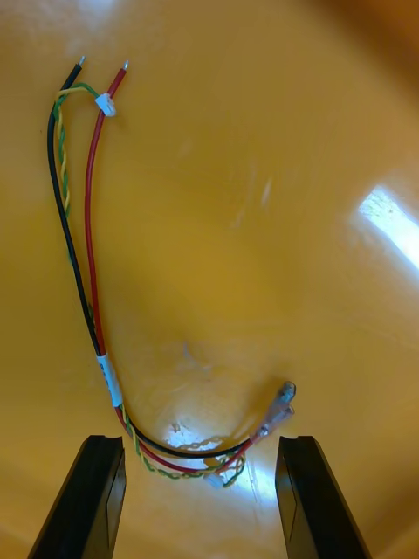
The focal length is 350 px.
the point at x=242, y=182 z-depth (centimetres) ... 11
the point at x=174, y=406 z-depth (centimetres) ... 14
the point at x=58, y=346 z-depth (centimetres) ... 14
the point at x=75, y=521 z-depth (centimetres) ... 7
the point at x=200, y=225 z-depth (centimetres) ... 12
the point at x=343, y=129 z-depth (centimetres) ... 11
